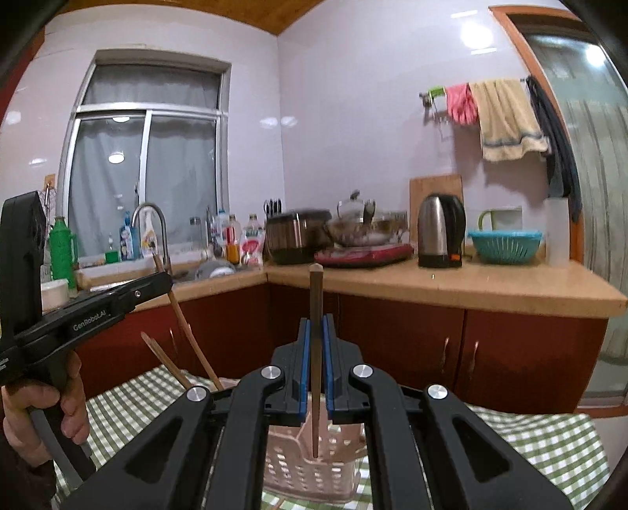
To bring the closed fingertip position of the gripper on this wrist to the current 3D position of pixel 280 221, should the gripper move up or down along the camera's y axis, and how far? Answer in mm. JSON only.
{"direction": "up", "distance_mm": 221}

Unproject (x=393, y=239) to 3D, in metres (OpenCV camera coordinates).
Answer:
(0.305, -0.100, 0.906)

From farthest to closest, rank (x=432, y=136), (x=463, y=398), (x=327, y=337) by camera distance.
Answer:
1. (x=432, y=136)
2. (x=463, y=398)
3. (x=327, y=337)

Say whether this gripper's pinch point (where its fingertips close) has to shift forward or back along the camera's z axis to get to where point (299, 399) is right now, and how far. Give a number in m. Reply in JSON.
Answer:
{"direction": "back", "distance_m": 0.059}

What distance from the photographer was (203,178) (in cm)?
144.2

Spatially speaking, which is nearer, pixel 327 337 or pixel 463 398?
pixel 327 337

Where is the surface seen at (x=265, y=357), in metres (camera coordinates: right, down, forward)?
(-0.207, 0.380, 0.932)

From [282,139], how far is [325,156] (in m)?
0.49

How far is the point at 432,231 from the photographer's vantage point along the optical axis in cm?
66.7

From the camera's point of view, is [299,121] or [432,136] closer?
[432,136]

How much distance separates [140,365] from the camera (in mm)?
576

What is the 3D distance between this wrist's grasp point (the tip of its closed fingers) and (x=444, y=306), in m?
0.45

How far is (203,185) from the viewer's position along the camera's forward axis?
144.4cm

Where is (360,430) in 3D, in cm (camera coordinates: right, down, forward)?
(4.6, 17.1, 20.5)

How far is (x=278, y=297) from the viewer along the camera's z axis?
0.91 m

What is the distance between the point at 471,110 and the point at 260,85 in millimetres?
1555

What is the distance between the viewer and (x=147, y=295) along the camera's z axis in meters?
0.15

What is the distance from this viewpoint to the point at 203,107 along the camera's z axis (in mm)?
1308

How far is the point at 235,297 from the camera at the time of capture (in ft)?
2.78

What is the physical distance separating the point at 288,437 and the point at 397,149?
47.41 inches

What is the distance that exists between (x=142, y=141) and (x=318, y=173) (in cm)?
116.0

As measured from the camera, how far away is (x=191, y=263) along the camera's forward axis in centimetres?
120.5

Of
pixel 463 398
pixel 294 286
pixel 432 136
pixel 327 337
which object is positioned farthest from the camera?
pixel 432 136

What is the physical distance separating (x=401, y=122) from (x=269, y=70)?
1.34 meters

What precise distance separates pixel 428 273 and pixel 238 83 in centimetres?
178.3

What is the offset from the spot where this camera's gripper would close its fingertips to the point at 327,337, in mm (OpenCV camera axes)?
(4, -5, -27)

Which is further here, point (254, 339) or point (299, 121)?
point (299, 121)
